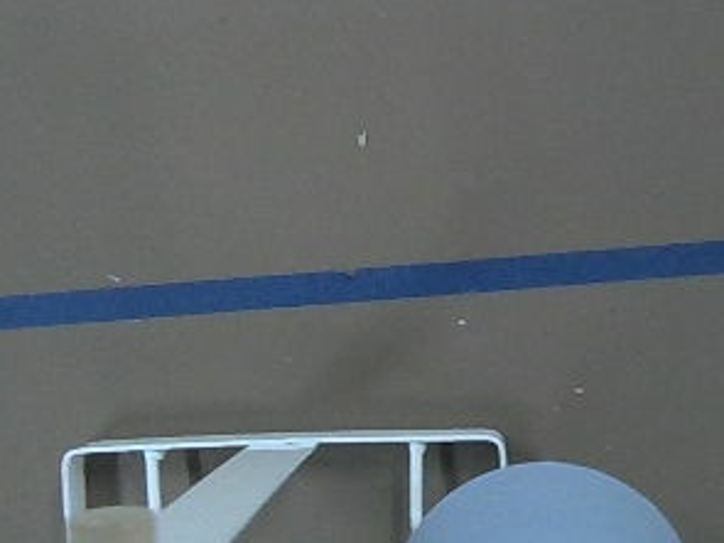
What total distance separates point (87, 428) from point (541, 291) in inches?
5.77

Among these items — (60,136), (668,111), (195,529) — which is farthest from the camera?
(60,136)

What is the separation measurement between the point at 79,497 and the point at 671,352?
0.187m

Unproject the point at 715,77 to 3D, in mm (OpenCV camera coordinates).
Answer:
(107, -59, 337)

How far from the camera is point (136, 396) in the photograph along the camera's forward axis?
0.360 metres

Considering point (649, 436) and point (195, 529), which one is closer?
point (195, 529)

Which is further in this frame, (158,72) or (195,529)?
(158,72)

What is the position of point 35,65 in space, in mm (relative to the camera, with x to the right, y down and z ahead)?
(-99, -63, 364)

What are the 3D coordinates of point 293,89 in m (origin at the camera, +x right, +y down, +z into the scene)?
(-0.020, -0.055, 0.354)

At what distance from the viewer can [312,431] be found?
0.353 meters

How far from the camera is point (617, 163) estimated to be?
341 millimetres

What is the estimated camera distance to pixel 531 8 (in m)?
0.344

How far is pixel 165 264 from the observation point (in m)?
0.359

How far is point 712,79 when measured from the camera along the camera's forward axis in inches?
13.28

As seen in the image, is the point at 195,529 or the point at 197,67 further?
the point at 197,67

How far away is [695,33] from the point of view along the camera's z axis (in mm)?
338

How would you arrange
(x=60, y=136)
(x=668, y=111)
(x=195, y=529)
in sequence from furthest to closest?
(x=60, y=136) > (x=668, y=111) > (x=195, y=529)

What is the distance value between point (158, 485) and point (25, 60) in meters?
0.136

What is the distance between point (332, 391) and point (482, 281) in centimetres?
5.7

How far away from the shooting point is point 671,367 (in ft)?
1.114

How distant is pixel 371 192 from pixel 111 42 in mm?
91

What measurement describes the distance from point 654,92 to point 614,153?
0.072 ft

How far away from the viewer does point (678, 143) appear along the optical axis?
33.9 centimetres
